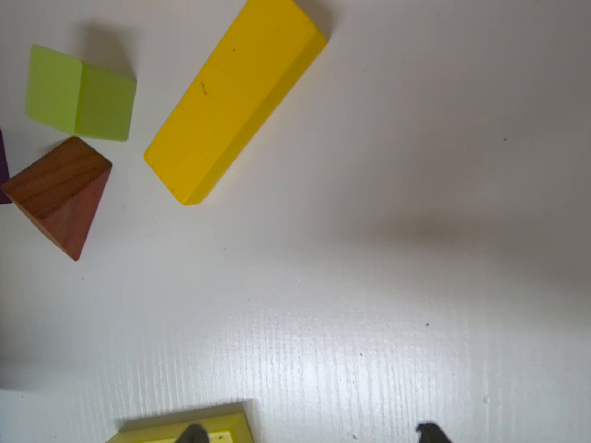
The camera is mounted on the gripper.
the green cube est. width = 2.9 centimetres
